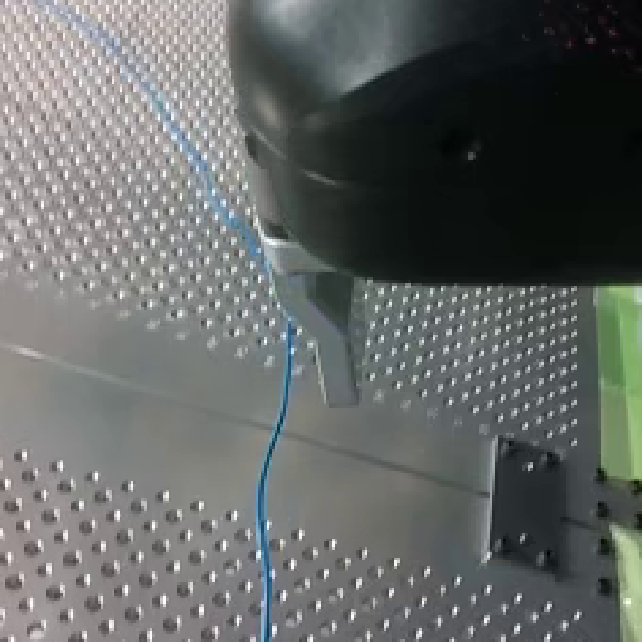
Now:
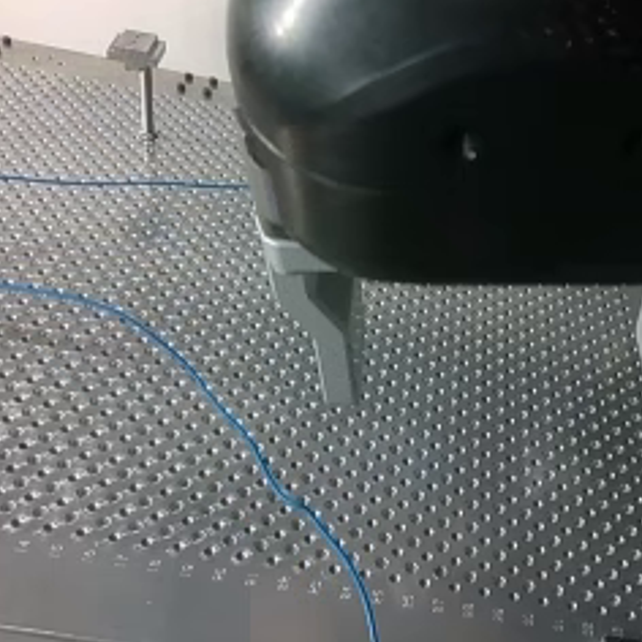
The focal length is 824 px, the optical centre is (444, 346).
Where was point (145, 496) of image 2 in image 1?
[92, 252]
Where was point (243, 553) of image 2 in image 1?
[178, 314]
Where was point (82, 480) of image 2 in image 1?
[34, 227]
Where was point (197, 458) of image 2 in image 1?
[145, 231]
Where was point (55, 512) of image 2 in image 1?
[5, 248]
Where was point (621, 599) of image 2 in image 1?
[518, 413]
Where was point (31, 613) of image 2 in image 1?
out of view
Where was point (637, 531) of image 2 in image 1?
[544, 365]
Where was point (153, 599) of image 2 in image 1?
[89, 333]
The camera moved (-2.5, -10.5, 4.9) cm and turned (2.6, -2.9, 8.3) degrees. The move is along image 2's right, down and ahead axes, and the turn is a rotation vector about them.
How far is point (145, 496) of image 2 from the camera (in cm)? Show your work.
In image 1: (92, 252)
Lens distortion: small
Corrected for the turn = (92, 252) rotated by (-2.6, 2.9, -8.3) degrees = (134, 339)
Disparity in y = 339 − 496 = -157 px
Pixels from centre = 339 − 346 = -7 px
Depth = (focal length × move down − pixels from centre × move ahead) / disparity = (824 × (-10.5) − (-7) × 4.9) / (-157) = (-8652 − (-34.3)) / (-157) = -8617.7 / (-157) = 54.9 cm
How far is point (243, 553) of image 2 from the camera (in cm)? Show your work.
In image 1: (178, 314)
Lens distortion: small
Corrected for the turn = (178, 314) rotated by (-2.6, 2.9, -8.3) degrees = (224, 387)
Disparity in y = 387 − 553 = -166 px
Pixels from centre = 387 − 346 = 41 px
Depth = (focal length × move down − pixels from centre × move ahead) / disparity = (824 × (-10.5) − 41 × 4.9) / (-166) = (-8652 − 200.9) / (-166) = -8852.9 / (-166) = 53.3 cm
